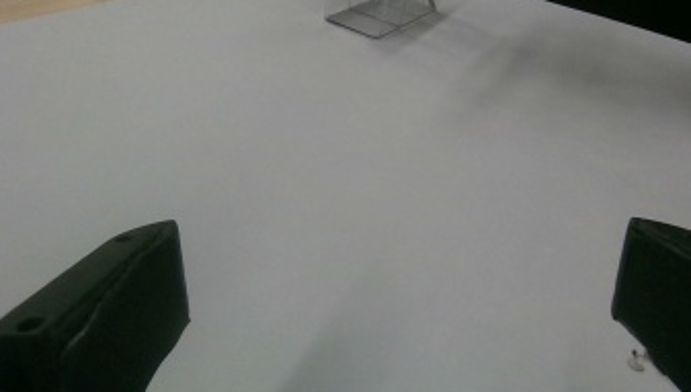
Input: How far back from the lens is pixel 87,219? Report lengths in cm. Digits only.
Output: 19.8
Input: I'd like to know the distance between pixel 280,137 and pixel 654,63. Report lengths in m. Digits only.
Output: 0.401
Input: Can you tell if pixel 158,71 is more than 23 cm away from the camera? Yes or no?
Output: Yes.
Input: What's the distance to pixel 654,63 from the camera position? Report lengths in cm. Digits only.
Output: 43.8
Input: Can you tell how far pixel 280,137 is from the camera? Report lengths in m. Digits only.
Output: 0.265
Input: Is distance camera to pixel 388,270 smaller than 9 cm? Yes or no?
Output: No.
